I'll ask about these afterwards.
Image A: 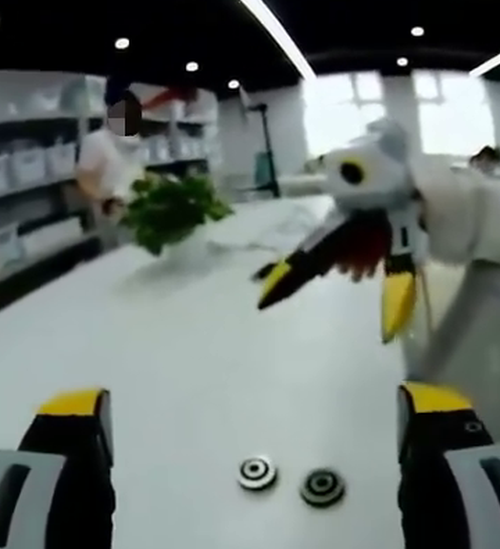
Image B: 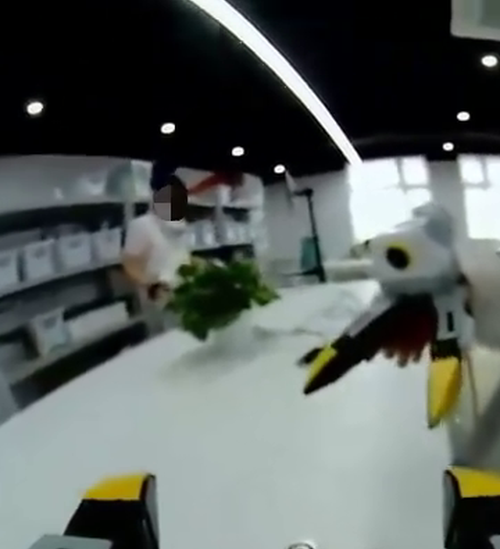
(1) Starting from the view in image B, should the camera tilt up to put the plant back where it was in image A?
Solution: no
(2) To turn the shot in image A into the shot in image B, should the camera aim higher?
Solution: yes
